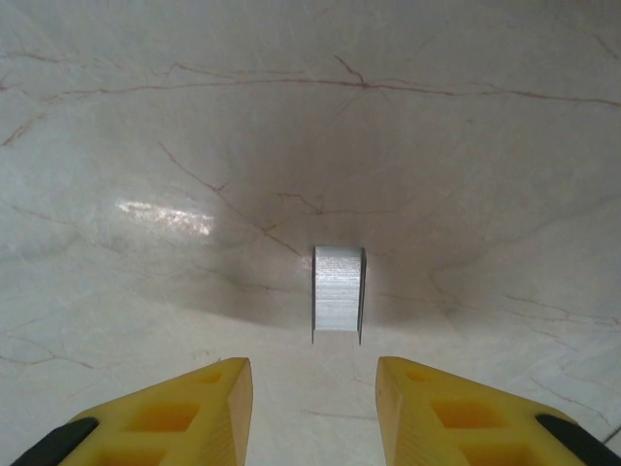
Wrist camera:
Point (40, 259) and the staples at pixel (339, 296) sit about eight centimetres from each other.
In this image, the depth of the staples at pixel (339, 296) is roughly ten centimetres.
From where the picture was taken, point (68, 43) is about eight centimetres away.
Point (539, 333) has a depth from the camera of ten centimetres.
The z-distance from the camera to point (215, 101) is eight centimetres.
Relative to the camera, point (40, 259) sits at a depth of ten centimetres.
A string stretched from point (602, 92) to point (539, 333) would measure six centimetres.
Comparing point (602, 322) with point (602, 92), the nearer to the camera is point (602, 92).
